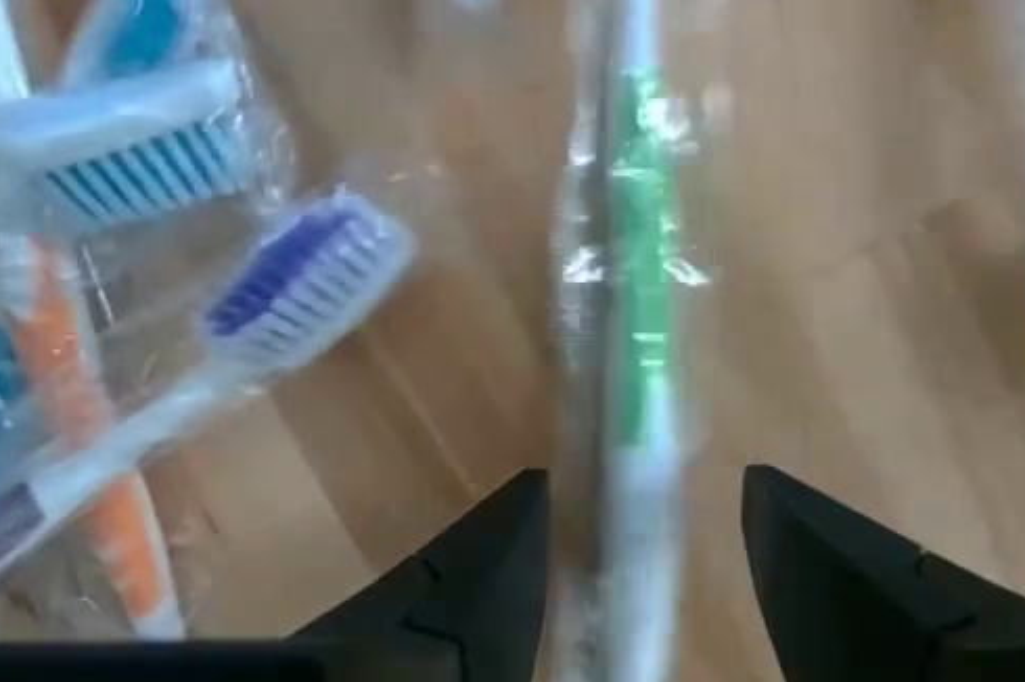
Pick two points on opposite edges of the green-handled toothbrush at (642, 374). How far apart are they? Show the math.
Real size: about 1.1 cm
Endpoints: (609, 374), (676, 374)
Apparent size = 676 - 609 = 67 px
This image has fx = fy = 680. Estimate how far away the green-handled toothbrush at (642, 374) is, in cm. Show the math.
Distance = focal length * real size / apparent size = 680 * 1.1 / 67 = 11.2 cm
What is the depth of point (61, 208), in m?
0.089
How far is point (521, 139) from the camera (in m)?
0.110
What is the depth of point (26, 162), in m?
0.082
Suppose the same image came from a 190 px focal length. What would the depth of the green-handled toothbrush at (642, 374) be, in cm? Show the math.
Distance = focal length * real size / apparent size = 190 * 1.1 / 67 = 3.1 cm
